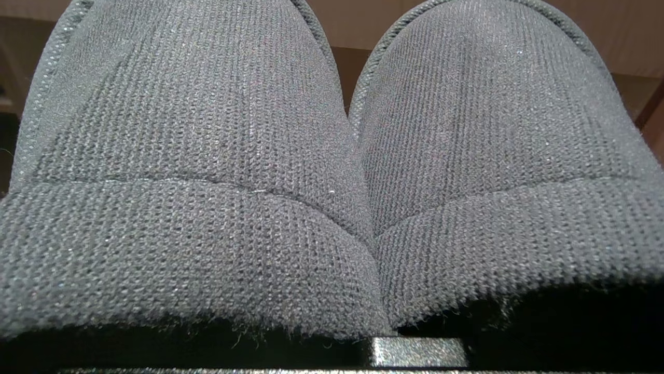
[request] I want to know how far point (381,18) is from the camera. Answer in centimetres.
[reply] 52.4 cm
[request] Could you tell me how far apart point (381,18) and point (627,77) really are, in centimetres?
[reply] 45.4 cm
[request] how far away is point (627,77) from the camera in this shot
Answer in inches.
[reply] 22.9 in
